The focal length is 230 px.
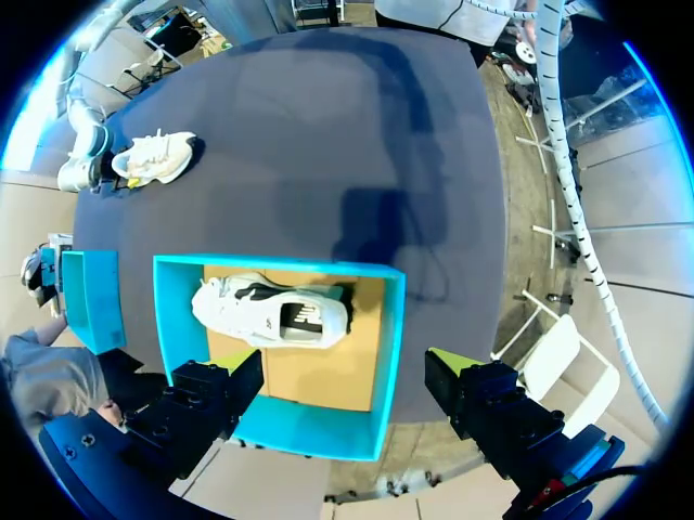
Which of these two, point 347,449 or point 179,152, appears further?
point 179,152

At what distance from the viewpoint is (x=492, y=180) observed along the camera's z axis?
1.193 ft

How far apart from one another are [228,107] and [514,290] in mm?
1567

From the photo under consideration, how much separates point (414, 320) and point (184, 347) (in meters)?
0.43

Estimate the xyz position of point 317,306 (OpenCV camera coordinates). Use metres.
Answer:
(-0.037, 0.053, 0.294)

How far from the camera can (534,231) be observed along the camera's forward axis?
1.07 meters

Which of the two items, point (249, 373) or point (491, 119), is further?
point (491, 119)

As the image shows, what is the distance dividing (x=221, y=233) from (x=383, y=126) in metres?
0.38

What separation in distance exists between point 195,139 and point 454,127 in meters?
0.57

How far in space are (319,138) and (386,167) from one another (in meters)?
0.14

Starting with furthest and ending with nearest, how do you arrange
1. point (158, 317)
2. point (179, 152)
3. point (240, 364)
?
point (179, 152) > point (158, 317) > point (240, 364)

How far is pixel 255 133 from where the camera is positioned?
1.289ft

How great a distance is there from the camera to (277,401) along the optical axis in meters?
0.40

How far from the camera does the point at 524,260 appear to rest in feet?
3.57

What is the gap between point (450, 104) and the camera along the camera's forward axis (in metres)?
0.36

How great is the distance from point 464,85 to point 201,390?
0.64 m

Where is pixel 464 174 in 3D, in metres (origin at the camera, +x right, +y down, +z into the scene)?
(0.225, -0.171, 0.368)

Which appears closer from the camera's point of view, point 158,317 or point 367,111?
point 158,317

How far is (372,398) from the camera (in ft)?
1.25

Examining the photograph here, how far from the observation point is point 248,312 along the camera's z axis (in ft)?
1.01

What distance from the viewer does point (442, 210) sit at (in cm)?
37.5

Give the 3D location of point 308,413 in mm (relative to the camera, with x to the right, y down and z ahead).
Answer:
(-72, 287, 374)

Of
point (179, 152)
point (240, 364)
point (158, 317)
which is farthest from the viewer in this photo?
point (179, 152)
